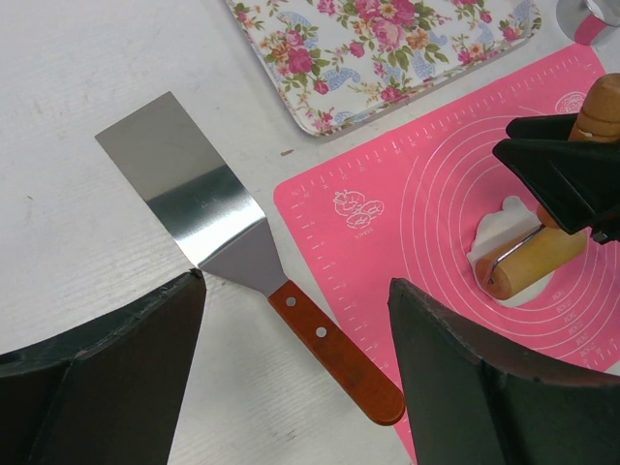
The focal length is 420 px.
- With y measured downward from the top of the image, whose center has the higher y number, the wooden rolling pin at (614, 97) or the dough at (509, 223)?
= the dough
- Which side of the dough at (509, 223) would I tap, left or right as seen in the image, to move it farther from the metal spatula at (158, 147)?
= left
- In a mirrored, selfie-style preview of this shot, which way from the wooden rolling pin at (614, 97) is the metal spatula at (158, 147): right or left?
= right
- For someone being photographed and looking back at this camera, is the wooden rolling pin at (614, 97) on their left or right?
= left
